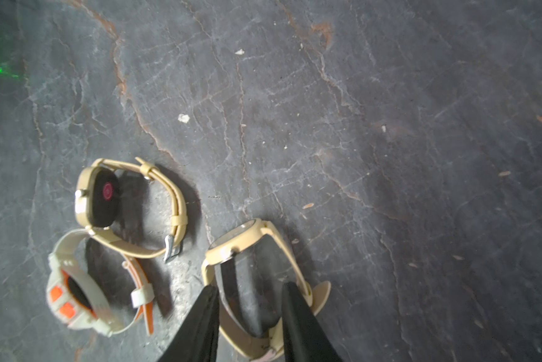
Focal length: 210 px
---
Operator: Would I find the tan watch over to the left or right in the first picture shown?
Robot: Left
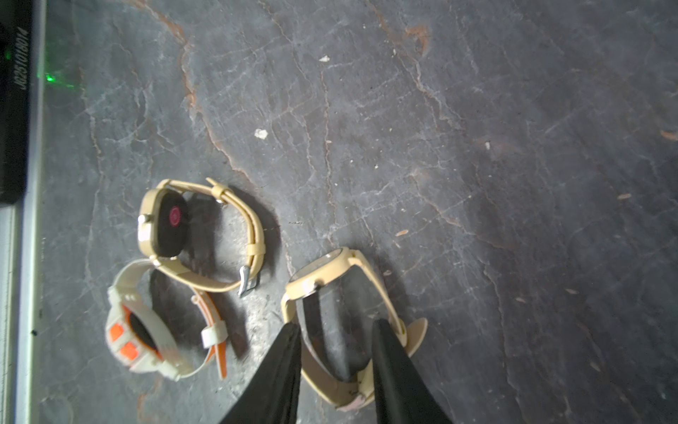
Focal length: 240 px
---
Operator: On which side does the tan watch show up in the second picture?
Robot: Left
